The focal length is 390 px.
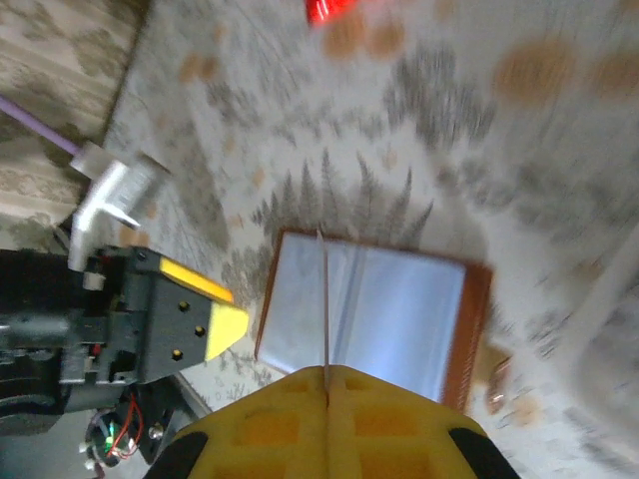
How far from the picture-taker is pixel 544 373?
18.9 cm

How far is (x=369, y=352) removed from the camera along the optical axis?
0.242 meters

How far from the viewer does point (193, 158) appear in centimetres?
40.0

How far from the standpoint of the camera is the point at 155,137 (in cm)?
45.5

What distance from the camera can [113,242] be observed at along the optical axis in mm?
479

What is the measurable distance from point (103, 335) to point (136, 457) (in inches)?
9.86

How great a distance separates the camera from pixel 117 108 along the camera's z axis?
531 millimetres

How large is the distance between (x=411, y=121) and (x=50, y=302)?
0.236m

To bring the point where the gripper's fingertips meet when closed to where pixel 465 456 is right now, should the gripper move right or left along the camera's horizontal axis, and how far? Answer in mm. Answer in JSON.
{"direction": "right", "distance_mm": 20}

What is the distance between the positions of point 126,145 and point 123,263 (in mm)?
329

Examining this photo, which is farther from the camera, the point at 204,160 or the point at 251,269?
the point at 204,160

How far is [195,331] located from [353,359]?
9.8 cm

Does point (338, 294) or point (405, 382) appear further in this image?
point (338, 294)

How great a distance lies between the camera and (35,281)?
207 mm

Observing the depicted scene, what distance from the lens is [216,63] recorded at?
1.314 feet

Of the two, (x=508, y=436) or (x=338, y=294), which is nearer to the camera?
(x=508, y=436)

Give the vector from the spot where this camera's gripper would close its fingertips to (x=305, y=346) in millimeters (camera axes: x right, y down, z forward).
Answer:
(-13, 38, 174)

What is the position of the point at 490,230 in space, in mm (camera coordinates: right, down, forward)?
(93, -5, 214)

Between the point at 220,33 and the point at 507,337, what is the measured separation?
1.289ft

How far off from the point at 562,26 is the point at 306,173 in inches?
7.19

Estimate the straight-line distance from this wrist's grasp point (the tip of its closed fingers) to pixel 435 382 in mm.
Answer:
147

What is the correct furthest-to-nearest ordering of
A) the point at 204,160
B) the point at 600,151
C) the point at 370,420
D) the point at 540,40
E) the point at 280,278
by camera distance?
the point at 204,160, the point at 280,278, the point at 540,40, the point at 600,151, the point at 370,420

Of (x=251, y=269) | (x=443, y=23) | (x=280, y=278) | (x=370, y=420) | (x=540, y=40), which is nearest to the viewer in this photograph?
(x=370, y=420)

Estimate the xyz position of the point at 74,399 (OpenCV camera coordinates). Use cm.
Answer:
(-21.8, 14.1, 33.9)

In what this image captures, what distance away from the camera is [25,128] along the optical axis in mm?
531

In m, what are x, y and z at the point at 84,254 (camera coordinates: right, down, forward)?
(-0.138, 0.009, 0.224)

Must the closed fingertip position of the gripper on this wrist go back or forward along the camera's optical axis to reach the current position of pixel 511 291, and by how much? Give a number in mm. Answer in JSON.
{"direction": "forward", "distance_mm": 110}
